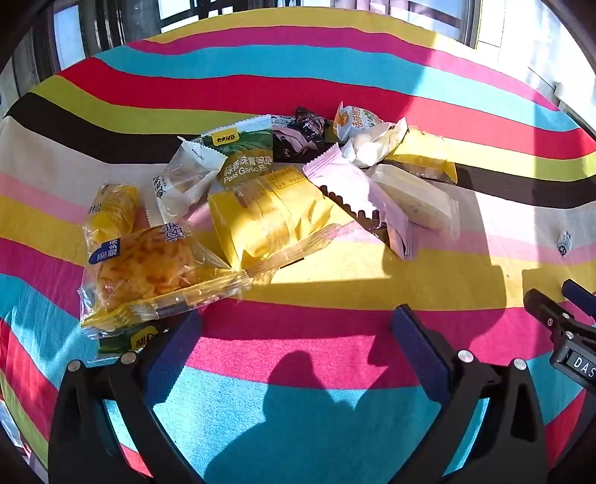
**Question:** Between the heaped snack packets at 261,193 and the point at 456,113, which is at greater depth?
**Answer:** the point at 456,113

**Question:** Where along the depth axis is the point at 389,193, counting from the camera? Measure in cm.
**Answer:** around 14.6 centimeters

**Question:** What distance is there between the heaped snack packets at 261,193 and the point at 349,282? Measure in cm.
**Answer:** around 6.8 centimeters

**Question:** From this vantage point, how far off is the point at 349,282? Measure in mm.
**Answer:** around 126 millimeters

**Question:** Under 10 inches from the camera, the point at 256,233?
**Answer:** yep

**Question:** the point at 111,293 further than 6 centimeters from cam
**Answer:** yep

